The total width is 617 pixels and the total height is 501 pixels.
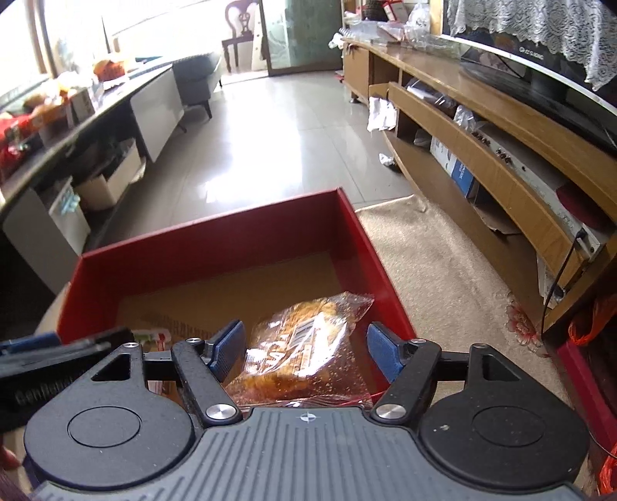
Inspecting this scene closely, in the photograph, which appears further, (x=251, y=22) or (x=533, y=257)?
(x=251, y=22)

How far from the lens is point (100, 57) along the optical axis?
104.8 cm

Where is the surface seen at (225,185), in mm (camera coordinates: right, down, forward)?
(-267, -246, 882)

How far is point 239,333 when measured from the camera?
118mm

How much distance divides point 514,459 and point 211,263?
26.8cm

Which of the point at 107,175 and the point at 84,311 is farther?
the point at 107,175

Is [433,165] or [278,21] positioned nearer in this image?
[433,165]

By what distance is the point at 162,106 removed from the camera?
3.110ft

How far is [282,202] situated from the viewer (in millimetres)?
243

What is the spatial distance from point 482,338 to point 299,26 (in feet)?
8.473

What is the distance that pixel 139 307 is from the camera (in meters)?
0.259

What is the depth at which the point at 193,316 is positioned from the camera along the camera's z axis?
9.77 inches

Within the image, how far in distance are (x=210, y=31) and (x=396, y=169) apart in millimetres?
2897

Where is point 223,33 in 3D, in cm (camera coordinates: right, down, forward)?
(-92.7, -251.1, 233.4)

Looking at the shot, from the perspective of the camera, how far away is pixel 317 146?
3.326 ft

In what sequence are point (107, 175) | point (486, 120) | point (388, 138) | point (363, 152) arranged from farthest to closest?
point (363, 152) → point (388, 138) → point (107, 175) → point (486, 120)

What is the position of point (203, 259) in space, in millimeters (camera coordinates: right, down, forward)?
(-99, -2, 260)

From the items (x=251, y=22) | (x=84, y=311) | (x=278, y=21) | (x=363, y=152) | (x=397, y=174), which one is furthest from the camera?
(x=251, y=22)

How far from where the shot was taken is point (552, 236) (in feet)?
0.837

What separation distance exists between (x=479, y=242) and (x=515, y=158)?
18.8cm

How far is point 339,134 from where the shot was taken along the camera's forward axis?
1.077 m

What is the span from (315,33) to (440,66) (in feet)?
6.511

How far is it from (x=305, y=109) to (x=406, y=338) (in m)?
1.427
